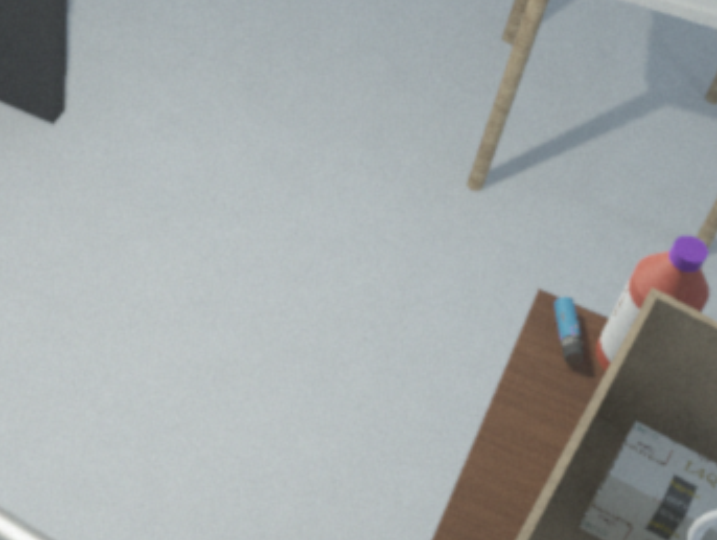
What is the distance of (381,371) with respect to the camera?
6.758ft

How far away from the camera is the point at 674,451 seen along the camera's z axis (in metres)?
1.150

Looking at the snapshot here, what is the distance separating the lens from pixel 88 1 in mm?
2453

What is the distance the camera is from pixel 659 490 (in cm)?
111.5

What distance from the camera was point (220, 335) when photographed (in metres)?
2.051

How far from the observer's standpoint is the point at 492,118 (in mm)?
2211

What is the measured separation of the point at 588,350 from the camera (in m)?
1.306
